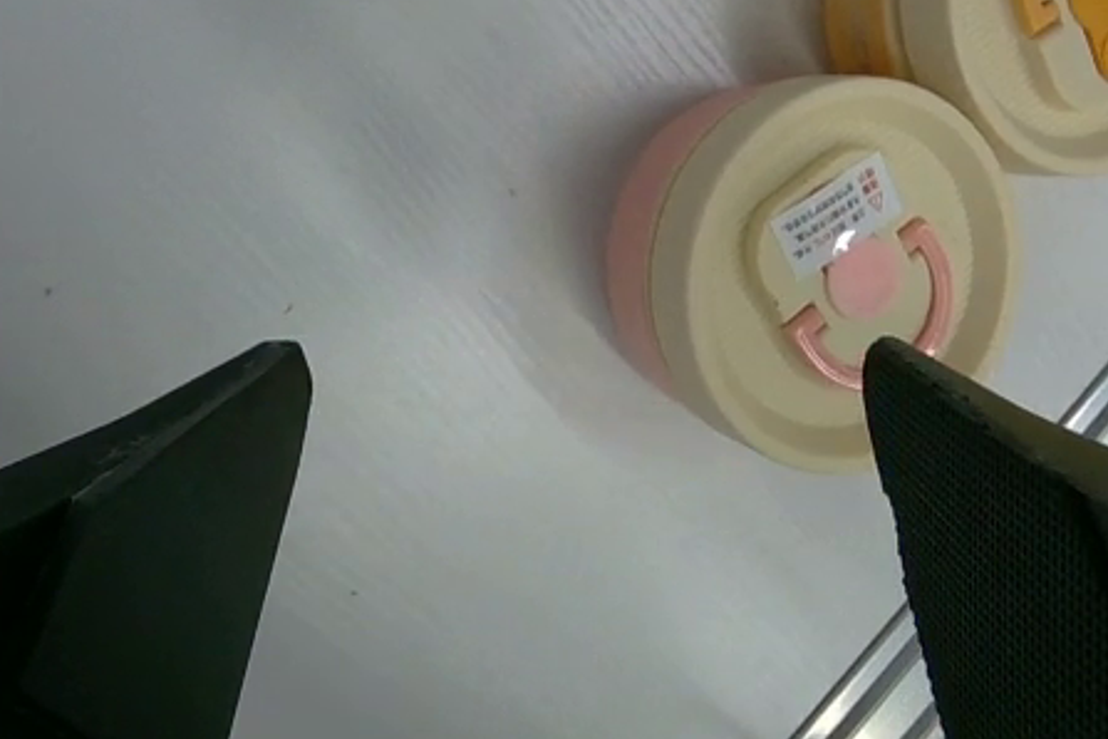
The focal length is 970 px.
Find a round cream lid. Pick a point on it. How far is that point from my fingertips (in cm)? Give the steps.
Where the fingertips would meet: at (576, 364), depth: about 14.9 cm
Round cream lid: at (836, 219), depth: about 27.2 cm
Forward = object depth - fingertip depth = 27.2 - 14.9 = 12.3 cm
Right of the fingertips: about 7.4 cm
Down from the fingertips: about -2.5 cm
Distance = sqrt(forward^2 + right^2 + down^2) = sqrt(12.3^2 + 7.4^2 + (-2.5)^2) = 14.6 cm
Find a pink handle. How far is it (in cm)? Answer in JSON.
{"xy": [809, 326], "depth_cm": 27.4}
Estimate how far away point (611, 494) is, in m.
0.330
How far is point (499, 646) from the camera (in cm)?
32.2
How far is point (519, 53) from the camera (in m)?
0.301
